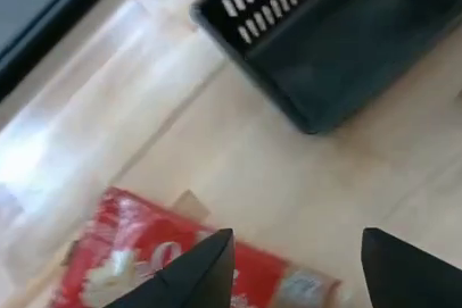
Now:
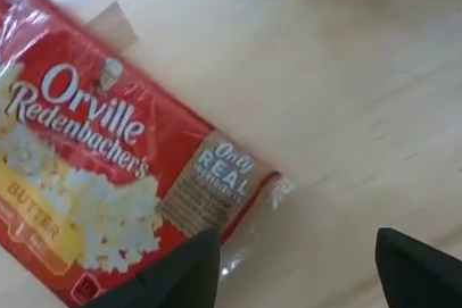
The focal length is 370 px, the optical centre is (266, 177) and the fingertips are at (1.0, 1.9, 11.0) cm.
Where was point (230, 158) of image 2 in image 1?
[304, 280]
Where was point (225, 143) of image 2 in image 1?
[298, 270]
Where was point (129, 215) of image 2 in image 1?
out of view
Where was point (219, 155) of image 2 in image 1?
[295, 279]
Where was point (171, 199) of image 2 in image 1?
out of view
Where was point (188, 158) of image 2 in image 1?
[274, 287]
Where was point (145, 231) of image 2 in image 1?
out of view
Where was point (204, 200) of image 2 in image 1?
out of view
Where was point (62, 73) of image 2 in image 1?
[166, 249]
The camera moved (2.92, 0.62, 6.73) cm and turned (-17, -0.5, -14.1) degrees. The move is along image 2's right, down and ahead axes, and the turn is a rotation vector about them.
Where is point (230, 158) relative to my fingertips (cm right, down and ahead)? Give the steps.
In image 1: (304, 280)
Lens distortion: small
With the camera's turn undone = (304, 280) rotated by (17, 0.5, 14.1) degrees = (294, 175)
Disparity in x = 294 - 230 = 64 px
Pixels from centre = 294 - 266 = 28 px
Depth = (focal length * move right - pixels from centre * move ahead) / disparity = (370 * 2.92 - 28 * 6.73) / 64 = (1080.4 - 188.44) / 64 = 891.96 / 64 = 13.9 cm
Right of the camera = (x - centre x) * depth / focal length = (230 - 266) * 13.9 / 370 = -1.4 cm
Down from the camera = (y - centre y) * depth / focal length = (158 - 177) * 13.9 / 370 = -0.7 cm
From the fingertips = (right, down, depth) - fingertips = (-1.4, -0.7, 13.9) - (1.0, 1.9, 11.0) = (-2.4, -2.6, 2.9) cm
Would the fingertips close on that exact spot? no
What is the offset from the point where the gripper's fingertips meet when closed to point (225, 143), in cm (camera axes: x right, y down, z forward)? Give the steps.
In image 1: (298, 270)
Lens distortion: small
With the camera's turn undone = (298, 270) rotated by (17, 0.5, 14.1) degrees = (291, 165)
Disparity in x = 291 - 225 = 66 px
Pixels from centre = 291 - 266 = 25 px
Depth = (focal length * move right - pixels from centre * move ahead) / disparity = (370 * 2.92 - 25 * 6.73) / 66 = (1080.4 - 168.25) / 66 = 912.15 / 66 = 13.8 cm
Right of the camera = (x - centre x) * depth / focal length = (225 - 266) * 13.8 / 370 = -1.5 cm
Down from the camera = (y - centre y) * depth / focal length = (143 - 177) * 13.8 / 370 = -1.3 cm
From the fingertips = (right, down, depth) - fingertips = (-1.5, -1.3, 13.8) - (1.0, 1.9, 11.0) = (-2.5, -3.2, 2.8) cm
Would the fingertips close on that exact spot? no
